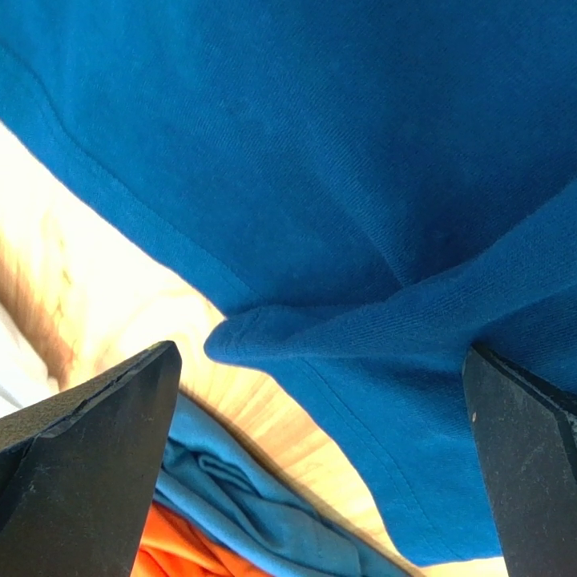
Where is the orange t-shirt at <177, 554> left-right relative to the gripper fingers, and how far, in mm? left by 66mm
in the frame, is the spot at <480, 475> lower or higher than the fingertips lower
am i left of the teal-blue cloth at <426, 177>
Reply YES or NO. YES
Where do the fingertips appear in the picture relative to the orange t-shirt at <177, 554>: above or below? above
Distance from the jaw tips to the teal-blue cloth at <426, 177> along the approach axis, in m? 0.024m
